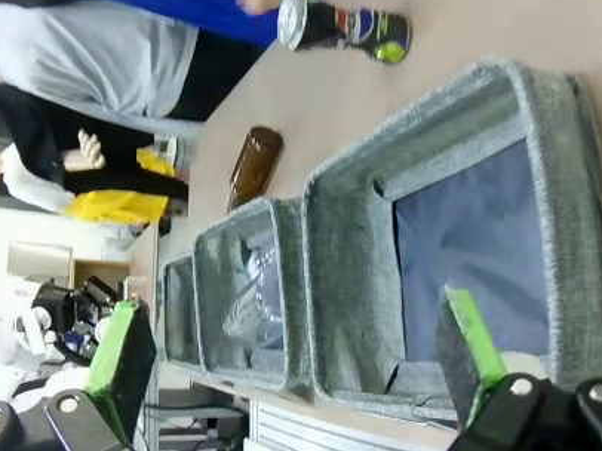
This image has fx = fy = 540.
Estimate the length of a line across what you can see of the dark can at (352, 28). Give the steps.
Physical size ≈ 14.1 cm
Endpoints: (278, 18), (411, 37)
Apparent size = √((411 − 278)² + (37 − 18)²) = 134 px
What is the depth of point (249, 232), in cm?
80.7
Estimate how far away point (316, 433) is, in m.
0.892
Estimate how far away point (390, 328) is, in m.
0.502
